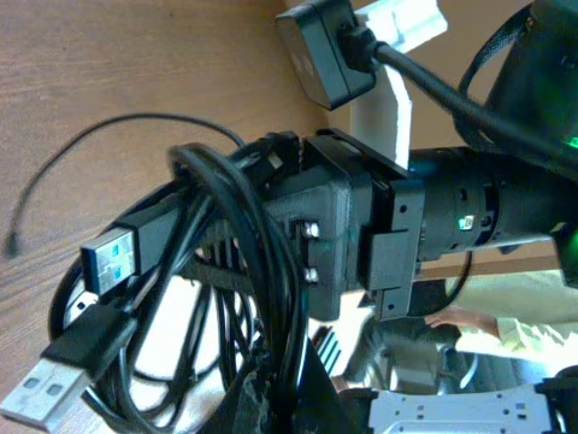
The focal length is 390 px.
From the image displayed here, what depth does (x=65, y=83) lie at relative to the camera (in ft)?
1.361

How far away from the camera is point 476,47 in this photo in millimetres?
780

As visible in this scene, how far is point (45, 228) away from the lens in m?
0.368

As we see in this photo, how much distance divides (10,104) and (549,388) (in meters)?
0.585

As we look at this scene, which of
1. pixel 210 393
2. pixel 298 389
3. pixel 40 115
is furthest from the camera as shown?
pixel 210 393

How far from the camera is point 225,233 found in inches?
6.36

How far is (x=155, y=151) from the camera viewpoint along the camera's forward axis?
1.629 feet

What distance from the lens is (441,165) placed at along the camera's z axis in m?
0.191

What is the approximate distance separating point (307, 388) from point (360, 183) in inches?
3.88

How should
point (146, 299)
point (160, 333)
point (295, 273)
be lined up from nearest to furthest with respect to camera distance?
point (295, 273)
point (146, 299)
point (160, 333)

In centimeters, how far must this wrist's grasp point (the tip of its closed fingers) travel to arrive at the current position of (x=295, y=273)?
2.0

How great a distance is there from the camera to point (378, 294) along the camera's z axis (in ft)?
0.554

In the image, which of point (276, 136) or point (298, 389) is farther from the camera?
point (276, 136)

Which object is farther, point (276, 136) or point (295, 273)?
point (276, 136)

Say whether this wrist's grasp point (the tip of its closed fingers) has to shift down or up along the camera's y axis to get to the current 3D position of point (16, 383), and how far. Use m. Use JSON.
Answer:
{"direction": "down", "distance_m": 0.105}

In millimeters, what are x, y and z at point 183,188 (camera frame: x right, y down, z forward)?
(-42, -11, 158)

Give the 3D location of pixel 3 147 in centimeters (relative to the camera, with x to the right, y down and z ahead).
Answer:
(-25.9, -6.3, 35.2)

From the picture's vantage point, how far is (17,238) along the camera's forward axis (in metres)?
0.347

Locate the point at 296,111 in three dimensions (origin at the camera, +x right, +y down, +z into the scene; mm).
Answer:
(17, -226, 839)

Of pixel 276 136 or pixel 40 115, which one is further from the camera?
pixel 40 115

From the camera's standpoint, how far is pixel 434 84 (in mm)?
144

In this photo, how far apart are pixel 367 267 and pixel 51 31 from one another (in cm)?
43.8

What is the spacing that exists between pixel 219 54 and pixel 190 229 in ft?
1.882

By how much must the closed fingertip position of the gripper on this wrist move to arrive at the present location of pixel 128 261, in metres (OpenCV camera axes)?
(-0.055, -0.019, 0.041)

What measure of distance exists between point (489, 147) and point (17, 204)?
381 mm

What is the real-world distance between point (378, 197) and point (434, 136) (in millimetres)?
775

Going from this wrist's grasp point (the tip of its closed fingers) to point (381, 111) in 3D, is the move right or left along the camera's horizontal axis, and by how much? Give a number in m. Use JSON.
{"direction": "right", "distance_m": 0.041}
